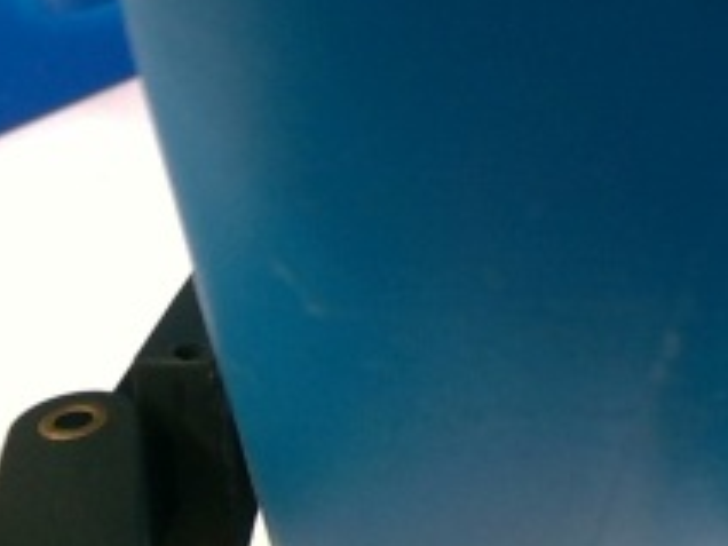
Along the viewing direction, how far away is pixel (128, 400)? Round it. 0.08 m
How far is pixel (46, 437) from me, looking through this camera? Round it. 0.07 m
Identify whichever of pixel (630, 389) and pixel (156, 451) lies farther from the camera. pixel (156, 451)
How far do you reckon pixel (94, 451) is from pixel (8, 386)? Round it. 0.24 m
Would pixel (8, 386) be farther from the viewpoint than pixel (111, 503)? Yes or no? yes
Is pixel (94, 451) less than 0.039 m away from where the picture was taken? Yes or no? no
